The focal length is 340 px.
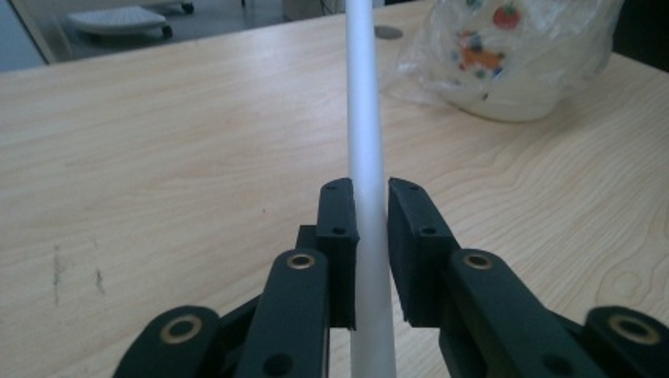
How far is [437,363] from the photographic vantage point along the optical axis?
0.18 m

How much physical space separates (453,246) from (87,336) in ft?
0.64

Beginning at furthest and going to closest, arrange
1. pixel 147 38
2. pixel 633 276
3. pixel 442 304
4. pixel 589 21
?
pixel 147 38, pixel 589 21, pixel 633 276, pixel 442 304

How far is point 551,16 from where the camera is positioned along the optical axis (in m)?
0.25

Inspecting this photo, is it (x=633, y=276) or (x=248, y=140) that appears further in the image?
(x=248, y=140)

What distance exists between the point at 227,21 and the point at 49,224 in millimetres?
1932

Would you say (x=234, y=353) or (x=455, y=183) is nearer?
(x=234, y=353)

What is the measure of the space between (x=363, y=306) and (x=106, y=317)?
0.544 feet

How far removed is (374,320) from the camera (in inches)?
3.50

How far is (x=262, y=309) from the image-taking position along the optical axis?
58mm

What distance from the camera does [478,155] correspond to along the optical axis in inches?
11.72

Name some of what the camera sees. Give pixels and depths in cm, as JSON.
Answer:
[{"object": "white straw-like tube", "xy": [365, 134], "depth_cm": 11.9}]

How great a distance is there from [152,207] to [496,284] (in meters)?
0.23

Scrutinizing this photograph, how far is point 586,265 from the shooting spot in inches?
8.88

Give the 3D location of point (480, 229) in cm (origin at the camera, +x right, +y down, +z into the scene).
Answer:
(10.3, 2.8, 24.1)

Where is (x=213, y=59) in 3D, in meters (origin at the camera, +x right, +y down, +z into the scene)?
(-0.139, -0.149, 0.390)

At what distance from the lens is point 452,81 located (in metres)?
0.33

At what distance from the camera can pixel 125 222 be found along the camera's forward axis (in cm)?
22.6
